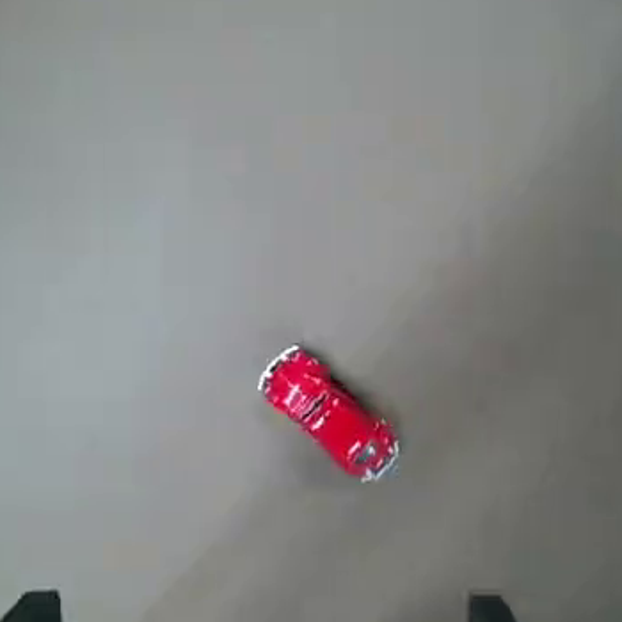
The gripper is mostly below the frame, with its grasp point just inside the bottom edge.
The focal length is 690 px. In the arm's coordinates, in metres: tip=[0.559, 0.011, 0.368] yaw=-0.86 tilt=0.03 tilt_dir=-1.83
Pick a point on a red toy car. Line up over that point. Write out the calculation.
Red toy car: at (295, 381)
Going straight down, the gripper lands at: (294, 380)
Gap right in the image ≈ 0.001 m
Gap up in the image ≈ 0.000 m
Image right, in the arm's axes = (cos(yaw), sin(yaw)) = (cos(-0.86), sin(-0.86)) = (0.652, -0.758)
Image up, in the arm's axes = (-sin(yaw), cos(yaw)) = (0.758, 0.652)
Move = gap right × image right + gap up × image up = 0.001 × (0.652, -0.758) + 0.000 × (0.758, 0.652) = (0.001, -0.001) m
Goal = tip + move = (0.559, 0.011) + (0.001, -0.001) = (0.560, 0.010) m
Length of the move = √(0.001² + (-0.001)²) = 0.001 m
Lined up already (within 0.02 m)? 0.001 < 0.02, so yes
